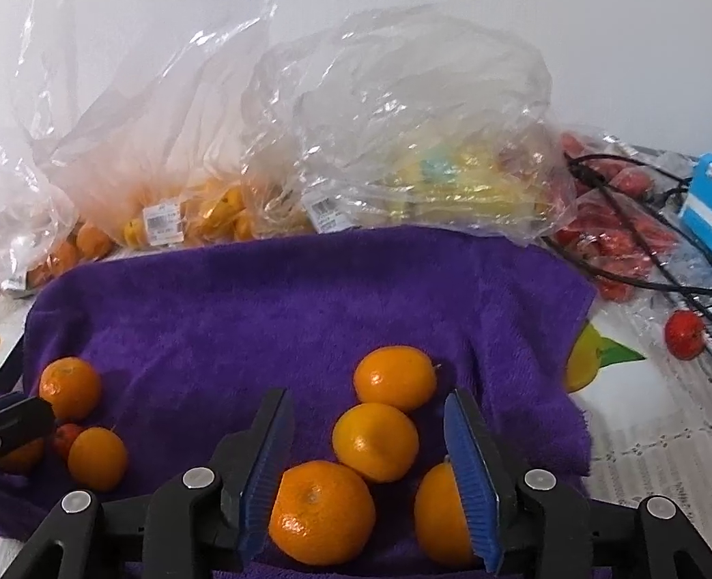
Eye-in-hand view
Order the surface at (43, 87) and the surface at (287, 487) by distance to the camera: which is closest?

The surface at (287, 487).

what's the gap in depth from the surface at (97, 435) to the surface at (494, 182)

4.8 centimetres.

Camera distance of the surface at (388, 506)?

15.3 centimetres.

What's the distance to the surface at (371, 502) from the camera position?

13.8 centimetres.

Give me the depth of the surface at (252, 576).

10.9 centimetres.

